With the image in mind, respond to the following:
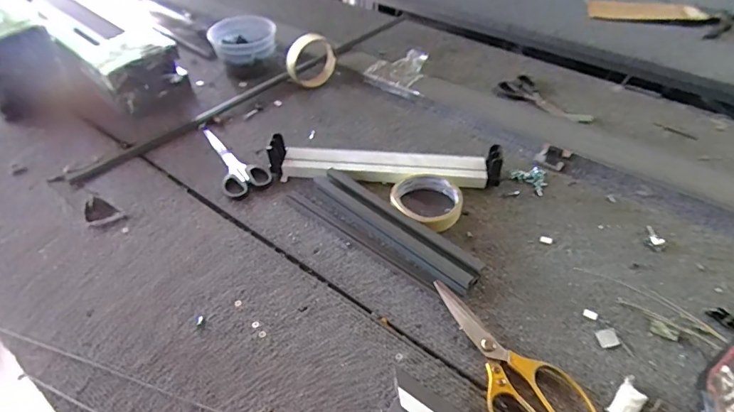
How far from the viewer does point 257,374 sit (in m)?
0.449

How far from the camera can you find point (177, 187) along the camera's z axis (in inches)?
25.82

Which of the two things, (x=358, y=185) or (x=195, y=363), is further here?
(x=358, y=185)

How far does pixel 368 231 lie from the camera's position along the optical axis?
579 mm

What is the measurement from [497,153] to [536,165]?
0.086 m

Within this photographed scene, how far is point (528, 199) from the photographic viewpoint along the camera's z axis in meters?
0.620

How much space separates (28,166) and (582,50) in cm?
127.6

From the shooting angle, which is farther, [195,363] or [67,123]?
[67,123]

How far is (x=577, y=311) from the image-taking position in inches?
19.32

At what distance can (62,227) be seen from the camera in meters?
0.608

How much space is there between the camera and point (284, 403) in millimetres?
431

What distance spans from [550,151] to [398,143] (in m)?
0.224

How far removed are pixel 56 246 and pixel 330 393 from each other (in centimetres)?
41.2

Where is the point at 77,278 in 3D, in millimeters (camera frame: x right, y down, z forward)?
(-342, 85, 547)

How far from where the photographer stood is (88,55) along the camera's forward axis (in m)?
0.876

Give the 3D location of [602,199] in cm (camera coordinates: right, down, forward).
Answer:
(31.3, -0.9, 61.6)

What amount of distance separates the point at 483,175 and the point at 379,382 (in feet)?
1.041

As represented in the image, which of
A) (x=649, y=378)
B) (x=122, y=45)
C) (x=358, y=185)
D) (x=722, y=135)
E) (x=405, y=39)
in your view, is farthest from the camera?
(x=405, y=39)

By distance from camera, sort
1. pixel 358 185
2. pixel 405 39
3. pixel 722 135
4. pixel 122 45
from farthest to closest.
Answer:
pixel 405 39 → pixel 122 45 → pixel 722 135 → pixel 358 185

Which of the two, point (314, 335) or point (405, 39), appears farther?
point (405, 39)

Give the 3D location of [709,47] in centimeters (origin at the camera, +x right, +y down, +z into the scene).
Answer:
(92.6, -42.8, 125.5)

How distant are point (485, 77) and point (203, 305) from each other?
0.632 m

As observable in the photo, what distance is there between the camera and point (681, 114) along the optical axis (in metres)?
0.754
